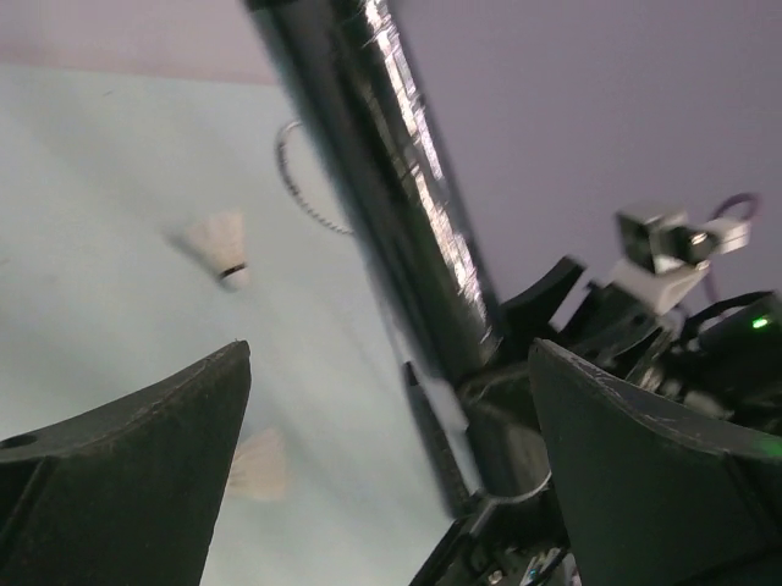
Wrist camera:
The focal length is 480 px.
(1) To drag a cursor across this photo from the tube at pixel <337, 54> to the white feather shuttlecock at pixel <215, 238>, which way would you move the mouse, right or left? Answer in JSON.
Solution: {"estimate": "left"}
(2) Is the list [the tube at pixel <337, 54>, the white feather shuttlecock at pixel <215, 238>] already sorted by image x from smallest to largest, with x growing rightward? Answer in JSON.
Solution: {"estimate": "no"}
